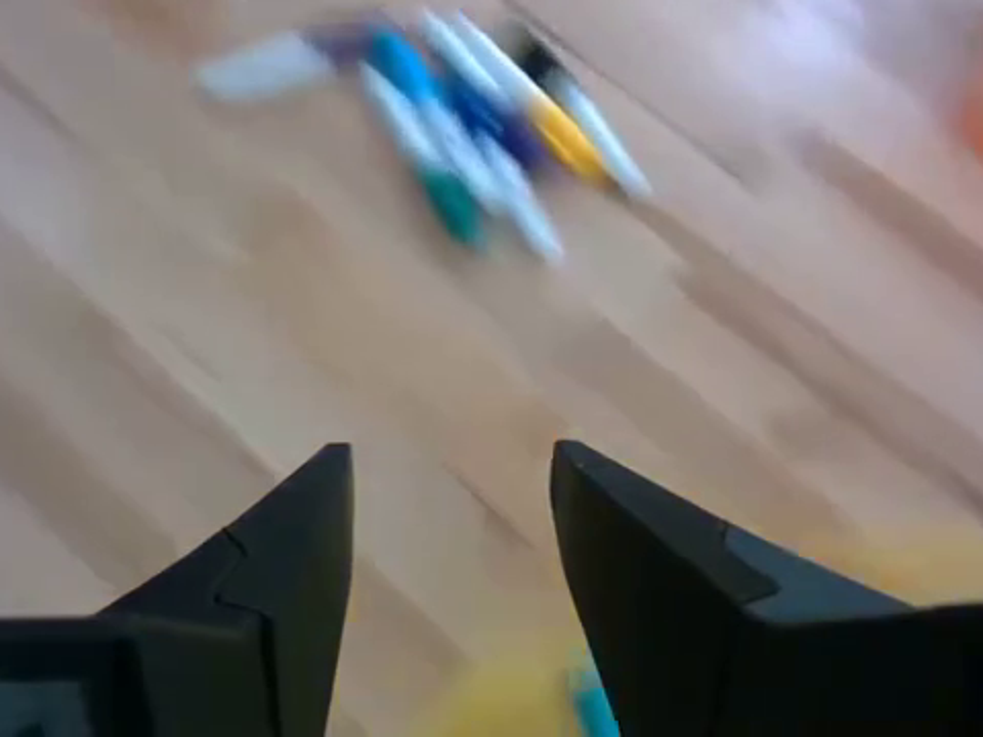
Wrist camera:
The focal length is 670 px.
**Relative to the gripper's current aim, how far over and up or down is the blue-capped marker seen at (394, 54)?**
14 millimeters left, 81 millimeters up

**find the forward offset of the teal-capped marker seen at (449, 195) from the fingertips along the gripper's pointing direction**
185 millimeters

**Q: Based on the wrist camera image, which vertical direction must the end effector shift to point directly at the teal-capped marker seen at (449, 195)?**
Up

